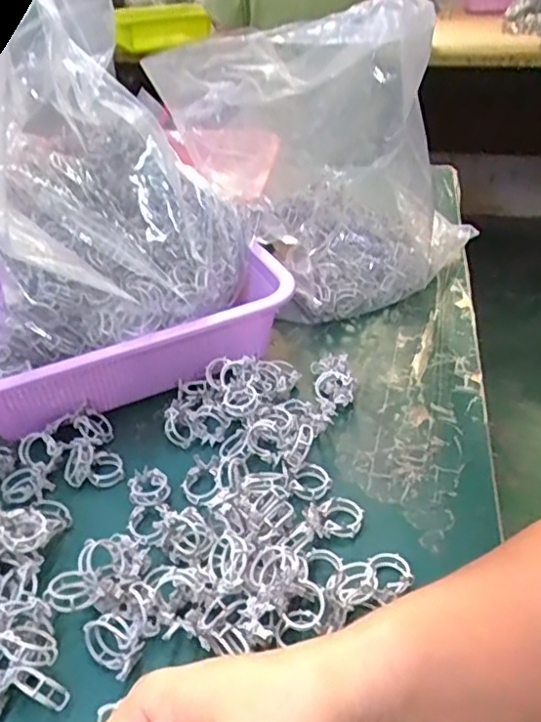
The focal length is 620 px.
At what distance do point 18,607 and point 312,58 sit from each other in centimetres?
41.7

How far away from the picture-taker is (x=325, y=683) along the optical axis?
21.4cm

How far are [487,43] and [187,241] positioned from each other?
1.14 meters

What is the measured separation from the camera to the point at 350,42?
0.42 m

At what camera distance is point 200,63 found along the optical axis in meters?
0.49

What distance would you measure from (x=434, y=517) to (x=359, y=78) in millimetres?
303

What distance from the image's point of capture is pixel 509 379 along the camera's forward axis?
157.3 centimetres

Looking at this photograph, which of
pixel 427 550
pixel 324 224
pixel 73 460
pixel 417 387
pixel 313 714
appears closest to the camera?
pixel 313 714

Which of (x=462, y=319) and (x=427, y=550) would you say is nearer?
(x=427, y=550)

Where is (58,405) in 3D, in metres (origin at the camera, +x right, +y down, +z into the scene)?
(-0.151, 0.032, 0.444)

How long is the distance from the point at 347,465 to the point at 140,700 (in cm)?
23.1

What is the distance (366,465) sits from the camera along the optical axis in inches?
16.40

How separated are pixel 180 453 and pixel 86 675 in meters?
0.16

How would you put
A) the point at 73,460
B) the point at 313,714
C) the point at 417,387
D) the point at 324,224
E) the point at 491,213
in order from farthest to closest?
1. the point at 491,213
2. the point at 324,224
3. the point at 417,387
4. the point at 73,460
5. the point at 313,714

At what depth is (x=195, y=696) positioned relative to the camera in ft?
0.68

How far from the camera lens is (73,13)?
41.2 cm

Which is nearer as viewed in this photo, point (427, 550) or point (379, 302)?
point (427, 550)

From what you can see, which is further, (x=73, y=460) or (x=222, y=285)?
(x=222, y=285)

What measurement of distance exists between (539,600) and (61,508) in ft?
0.94

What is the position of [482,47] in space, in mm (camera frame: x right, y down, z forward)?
(450, -664, 1315)

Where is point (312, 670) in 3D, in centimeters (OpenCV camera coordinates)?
(1.5, 11.0, 21.7)

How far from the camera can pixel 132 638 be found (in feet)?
1.03

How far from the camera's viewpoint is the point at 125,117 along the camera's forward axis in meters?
0.42
